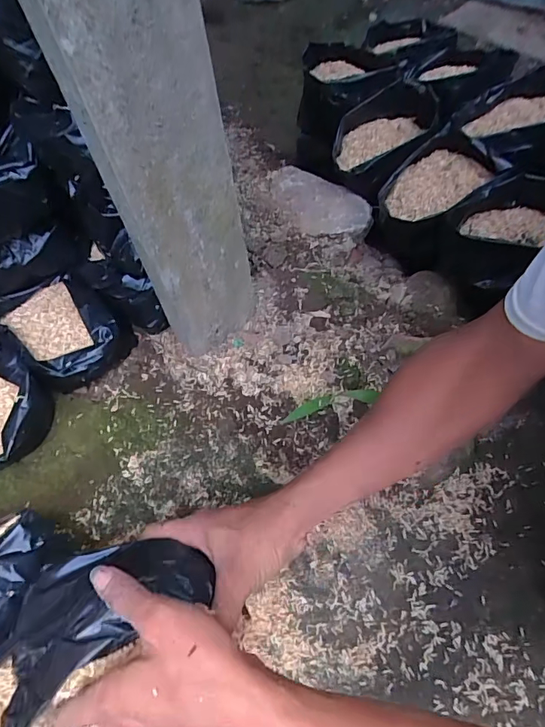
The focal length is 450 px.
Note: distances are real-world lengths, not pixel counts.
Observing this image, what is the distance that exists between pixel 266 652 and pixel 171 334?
390mm

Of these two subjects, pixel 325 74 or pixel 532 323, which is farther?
pixel 325 74

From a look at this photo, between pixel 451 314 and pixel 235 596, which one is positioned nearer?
pixel 235 596

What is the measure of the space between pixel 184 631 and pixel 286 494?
13.2 cm

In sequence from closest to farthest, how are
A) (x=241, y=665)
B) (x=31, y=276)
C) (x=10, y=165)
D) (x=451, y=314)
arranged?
1. (x=241, y=665)
2. (x=10, y=165)
3. (x=31, y=276)
4. (x=451, y=314)

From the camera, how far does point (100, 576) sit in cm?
30.8

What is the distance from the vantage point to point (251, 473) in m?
0.512

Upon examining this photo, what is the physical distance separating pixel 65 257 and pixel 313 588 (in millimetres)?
500

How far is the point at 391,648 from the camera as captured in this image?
1.483 ft

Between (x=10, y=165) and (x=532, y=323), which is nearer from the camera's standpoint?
(x=532, y=323)

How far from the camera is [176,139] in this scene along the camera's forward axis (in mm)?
373

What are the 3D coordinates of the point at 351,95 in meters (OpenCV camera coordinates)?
(0.128, -0.434, 0.728)

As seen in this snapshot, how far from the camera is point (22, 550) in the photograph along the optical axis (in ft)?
1.342

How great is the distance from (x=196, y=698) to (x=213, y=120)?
42.3 cm

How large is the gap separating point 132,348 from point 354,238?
380 mm

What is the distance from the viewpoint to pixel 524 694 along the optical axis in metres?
0.432

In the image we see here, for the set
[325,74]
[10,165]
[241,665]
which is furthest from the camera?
[325,74]

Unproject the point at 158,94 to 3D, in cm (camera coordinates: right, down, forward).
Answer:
(-8.6, -20.4, 34.0)

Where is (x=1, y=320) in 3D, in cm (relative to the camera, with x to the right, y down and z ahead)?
(-33.5, -5.4, 55.7)

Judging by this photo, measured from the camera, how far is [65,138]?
39.0 cm

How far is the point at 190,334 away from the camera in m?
0.556

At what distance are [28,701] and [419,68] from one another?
0.942 metres

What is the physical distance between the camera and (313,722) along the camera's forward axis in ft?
0.845
